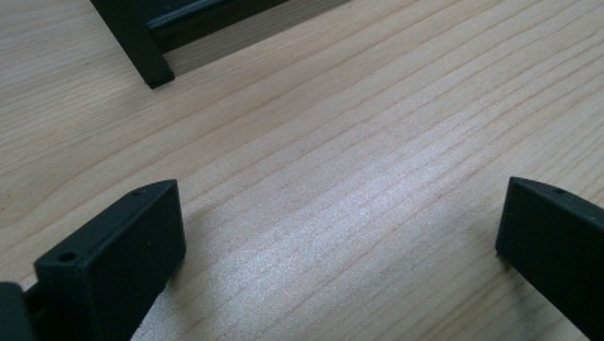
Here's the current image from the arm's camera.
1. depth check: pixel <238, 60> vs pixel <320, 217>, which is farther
pixel <238, 60>
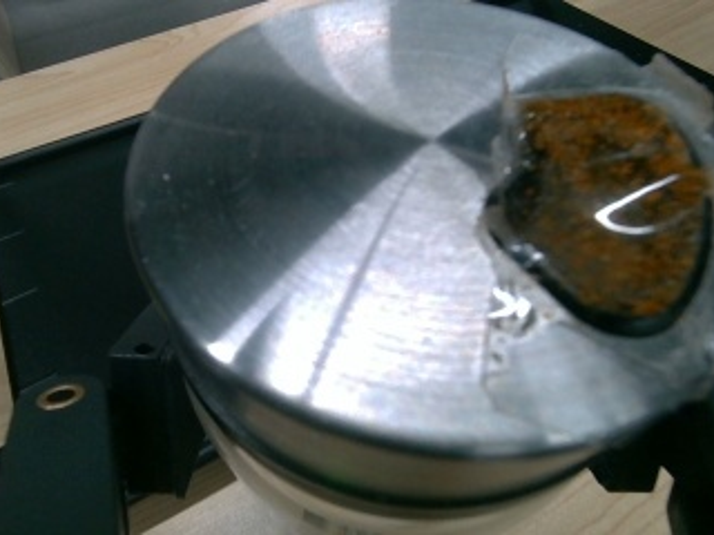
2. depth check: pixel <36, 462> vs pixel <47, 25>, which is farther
pixel <47, 25>
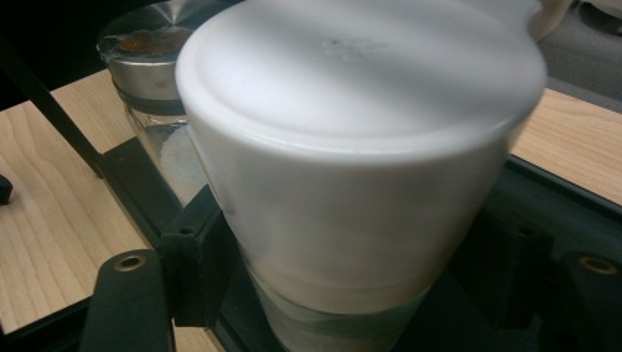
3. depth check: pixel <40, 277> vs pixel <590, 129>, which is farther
pixel <590, 129>
